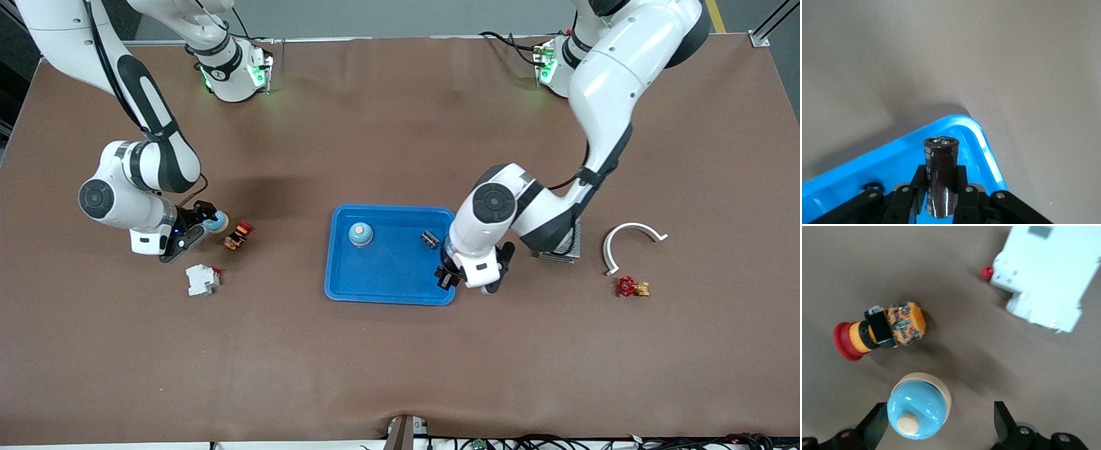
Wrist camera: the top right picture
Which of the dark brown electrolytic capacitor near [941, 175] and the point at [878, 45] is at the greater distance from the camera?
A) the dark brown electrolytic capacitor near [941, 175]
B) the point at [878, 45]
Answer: B
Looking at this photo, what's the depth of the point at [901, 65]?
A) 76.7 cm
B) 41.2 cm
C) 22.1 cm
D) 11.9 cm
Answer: C
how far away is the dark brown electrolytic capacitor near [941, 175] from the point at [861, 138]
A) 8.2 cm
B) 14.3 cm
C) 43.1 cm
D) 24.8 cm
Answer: B
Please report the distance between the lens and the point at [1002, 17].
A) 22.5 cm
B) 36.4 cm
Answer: A
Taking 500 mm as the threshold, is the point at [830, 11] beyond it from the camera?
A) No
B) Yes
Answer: A
